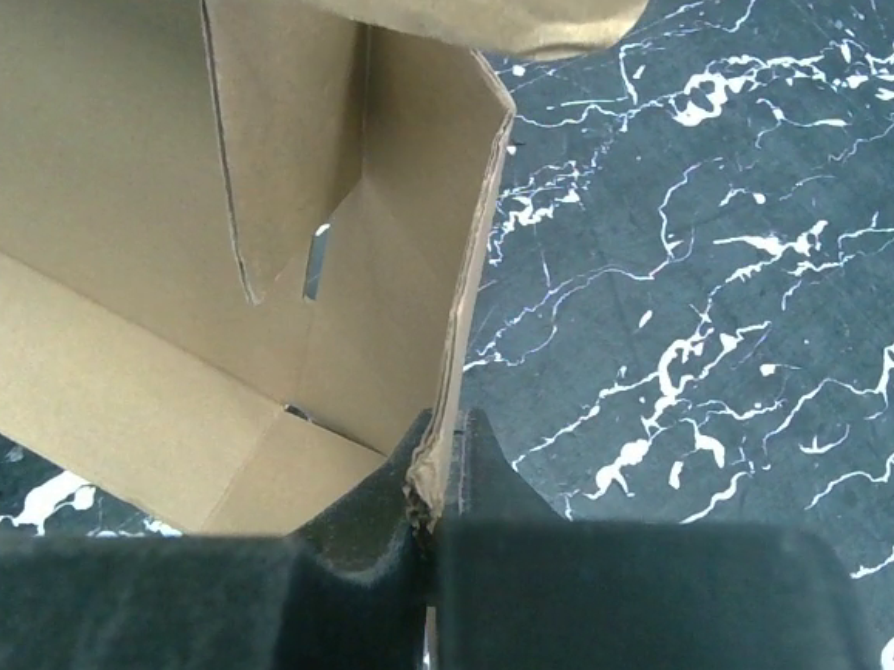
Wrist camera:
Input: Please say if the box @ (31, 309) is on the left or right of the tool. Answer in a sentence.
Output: To center on the box, the arm must translate left.
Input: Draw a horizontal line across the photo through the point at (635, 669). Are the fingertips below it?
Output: No.
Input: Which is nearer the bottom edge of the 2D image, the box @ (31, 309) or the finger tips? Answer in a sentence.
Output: The finger tips are closer to the bottom edge than the box @ (31, 309).
